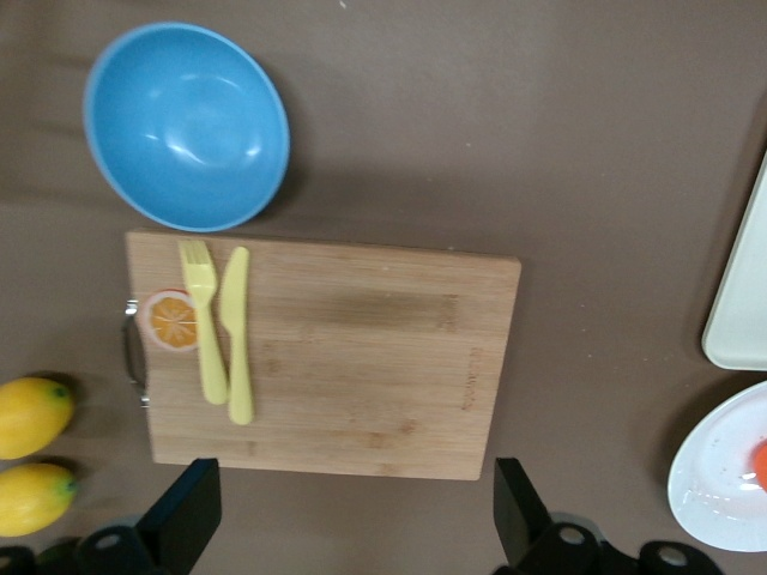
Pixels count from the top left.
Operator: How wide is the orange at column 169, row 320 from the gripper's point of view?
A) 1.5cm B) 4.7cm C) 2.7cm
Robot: B
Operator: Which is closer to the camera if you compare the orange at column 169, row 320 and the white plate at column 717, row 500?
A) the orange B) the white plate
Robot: A
